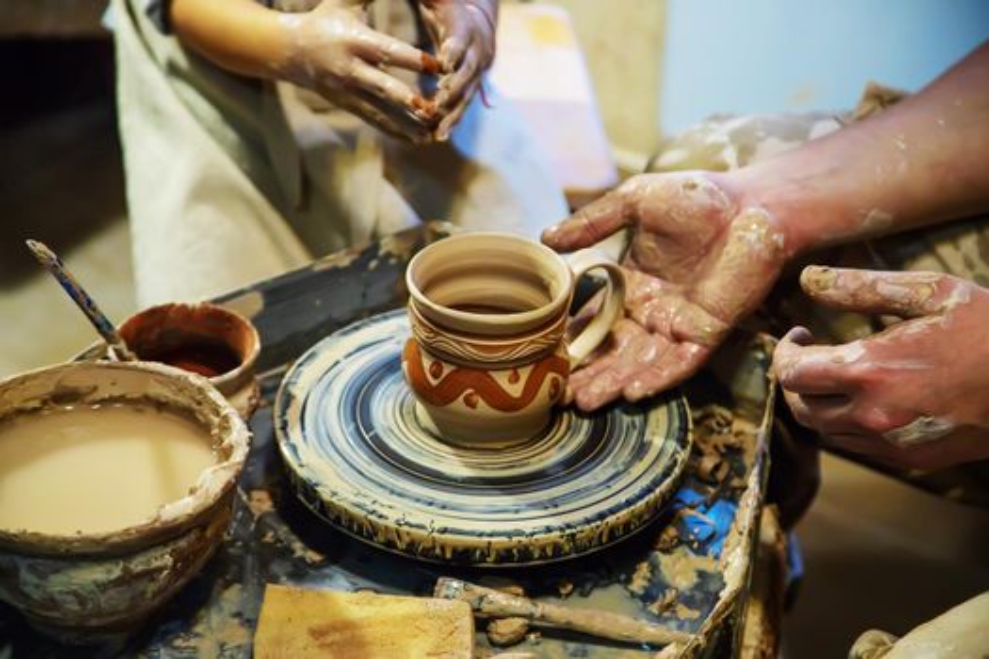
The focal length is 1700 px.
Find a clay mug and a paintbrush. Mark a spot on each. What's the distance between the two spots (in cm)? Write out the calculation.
Clay mug: pixel (498, 334), depth ≈ 100.7 cm
Paintbrush: pixel (81, 300), depth ≈ 100.9 cm
Offset across the image ≈ 24.7 cm
Depth offset = 100.9 − 100.7 = 0.2 cm
Distance = √(offset across the image² + depth offset²) = √(24.7² + 0.2²) = 24.7 cm
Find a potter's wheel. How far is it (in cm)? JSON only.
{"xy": [460, 484], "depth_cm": 101.8}
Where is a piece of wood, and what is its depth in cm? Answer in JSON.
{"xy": [556, 614], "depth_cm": 96.1}
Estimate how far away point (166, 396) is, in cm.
97.8
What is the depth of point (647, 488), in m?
1.018
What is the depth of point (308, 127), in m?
1.344
